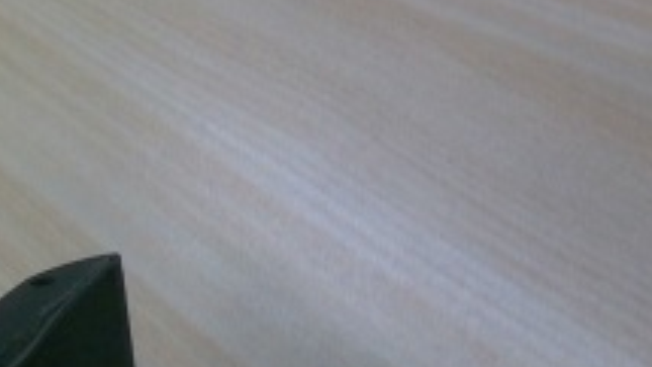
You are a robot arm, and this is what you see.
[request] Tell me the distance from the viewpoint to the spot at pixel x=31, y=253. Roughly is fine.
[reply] 0.14 meters
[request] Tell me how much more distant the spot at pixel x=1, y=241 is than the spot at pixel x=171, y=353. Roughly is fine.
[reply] 0.02 meters
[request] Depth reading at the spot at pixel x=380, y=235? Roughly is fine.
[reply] 0.13 meters
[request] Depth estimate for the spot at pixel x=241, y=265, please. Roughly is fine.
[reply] 0.13 meters
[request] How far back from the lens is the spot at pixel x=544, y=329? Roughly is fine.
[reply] 0.11 meters
